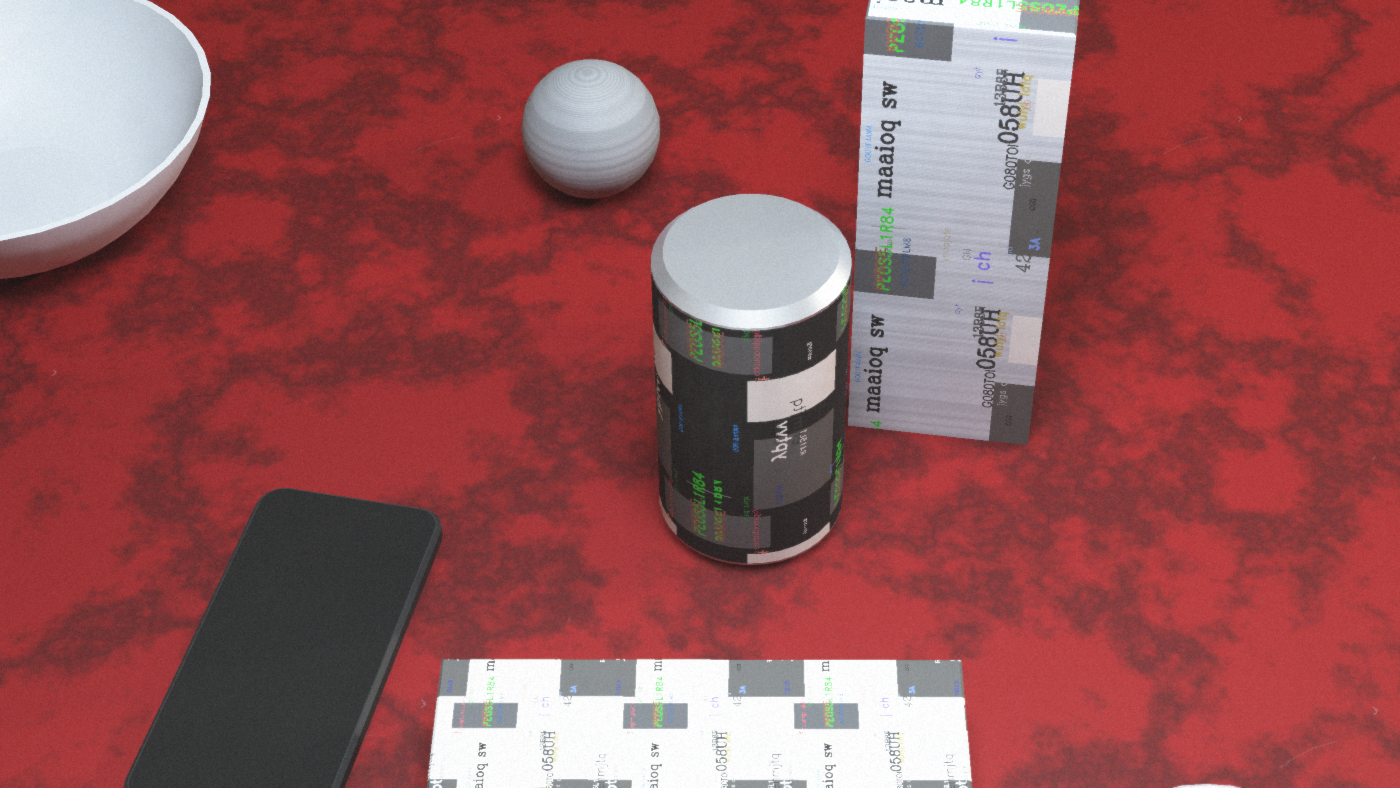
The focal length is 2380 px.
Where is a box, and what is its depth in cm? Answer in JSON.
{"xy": [956, 211], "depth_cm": 80.9}
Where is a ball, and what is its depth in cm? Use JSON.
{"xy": [590, 128], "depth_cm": 94.6}
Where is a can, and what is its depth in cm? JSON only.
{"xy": [751, 376], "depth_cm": 77.1}
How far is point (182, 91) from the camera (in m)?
0.984
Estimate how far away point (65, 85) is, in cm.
101.8
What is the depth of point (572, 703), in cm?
75.4
